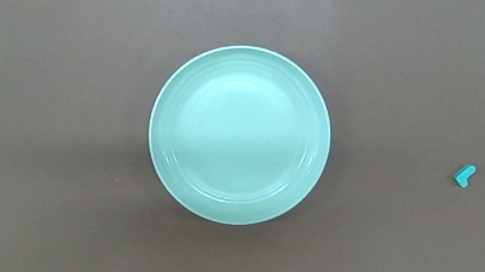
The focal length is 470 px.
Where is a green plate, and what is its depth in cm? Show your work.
Pixel: (240, 120)
Endpoints: (149, 135), (329, 135)
Size in the image = 329 - 149 = 180 px
Physical size: about 19.7 cm
Depth = focal length * physical size / size in the image = 470 * 19.7 / 180 = 51.4 cm
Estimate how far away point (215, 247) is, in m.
0.553
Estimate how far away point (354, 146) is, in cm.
53.9
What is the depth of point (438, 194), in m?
0.546
